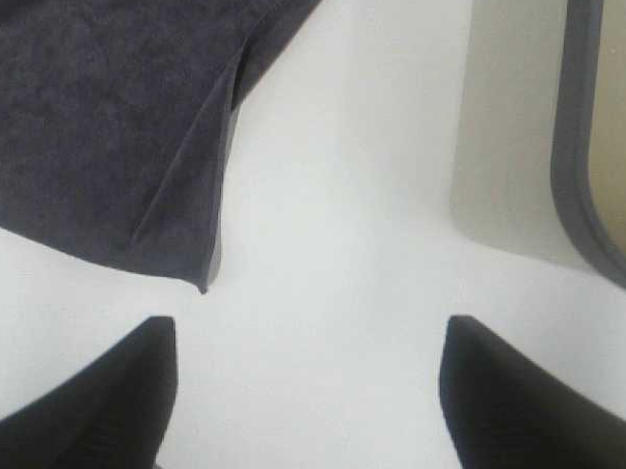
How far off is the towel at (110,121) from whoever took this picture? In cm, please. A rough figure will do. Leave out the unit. 38
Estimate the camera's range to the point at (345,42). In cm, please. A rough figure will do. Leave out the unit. 39
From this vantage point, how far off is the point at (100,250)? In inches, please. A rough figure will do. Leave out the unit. 15
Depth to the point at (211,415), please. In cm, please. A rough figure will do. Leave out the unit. 38
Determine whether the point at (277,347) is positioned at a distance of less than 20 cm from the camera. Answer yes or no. No
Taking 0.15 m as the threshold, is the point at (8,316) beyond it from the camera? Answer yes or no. Yes
